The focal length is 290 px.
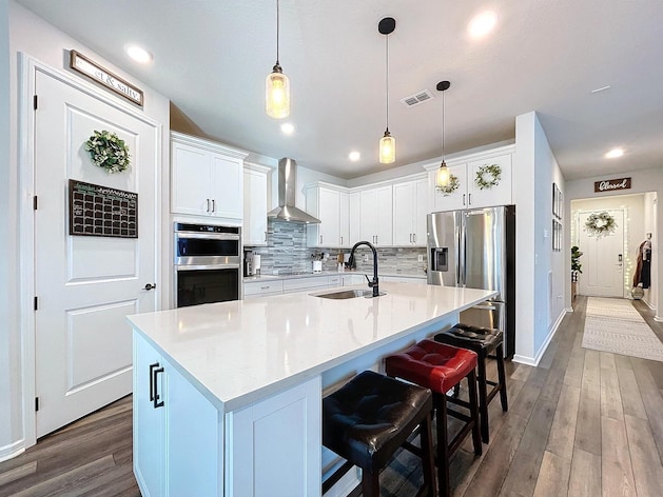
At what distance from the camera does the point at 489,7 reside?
165 cm

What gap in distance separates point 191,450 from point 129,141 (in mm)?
2465

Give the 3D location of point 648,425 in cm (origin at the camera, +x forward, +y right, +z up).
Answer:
(195, 218, -122)

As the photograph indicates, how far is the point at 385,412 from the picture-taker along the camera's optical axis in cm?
107

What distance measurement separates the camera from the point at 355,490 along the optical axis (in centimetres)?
136

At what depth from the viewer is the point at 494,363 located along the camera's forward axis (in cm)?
304

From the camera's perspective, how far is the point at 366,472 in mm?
923

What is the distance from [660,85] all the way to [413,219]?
2609 millimetres

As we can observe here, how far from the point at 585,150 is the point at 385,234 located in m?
2.94

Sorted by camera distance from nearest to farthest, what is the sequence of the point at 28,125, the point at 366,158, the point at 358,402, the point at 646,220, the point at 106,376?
1. the point at 358,402
2. the point at 28,125
3. the point at 106,376
4. the point at 366,158
5. the point at 646,220

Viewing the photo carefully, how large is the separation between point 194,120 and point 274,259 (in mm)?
2128

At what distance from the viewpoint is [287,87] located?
1.42 metres

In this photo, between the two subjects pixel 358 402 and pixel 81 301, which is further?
pixel 81 301

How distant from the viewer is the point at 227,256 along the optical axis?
321 centimetres

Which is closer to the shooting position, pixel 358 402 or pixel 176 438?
pixel 176 438

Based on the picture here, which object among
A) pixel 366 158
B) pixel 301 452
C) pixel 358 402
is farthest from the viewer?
pixel 366 158

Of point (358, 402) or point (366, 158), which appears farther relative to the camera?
point (366, 158)

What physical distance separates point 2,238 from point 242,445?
2.01m

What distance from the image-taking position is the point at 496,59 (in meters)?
2.09

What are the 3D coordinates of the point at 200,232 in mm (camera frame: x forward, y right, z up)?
(3010, -1377, 172)

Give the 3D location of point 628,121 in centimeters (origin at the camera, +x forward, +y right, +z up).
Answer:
(305, 318, 136)

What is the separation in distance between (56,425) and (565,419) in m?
3.51

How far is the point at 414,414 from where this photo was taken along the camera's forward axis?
108cm
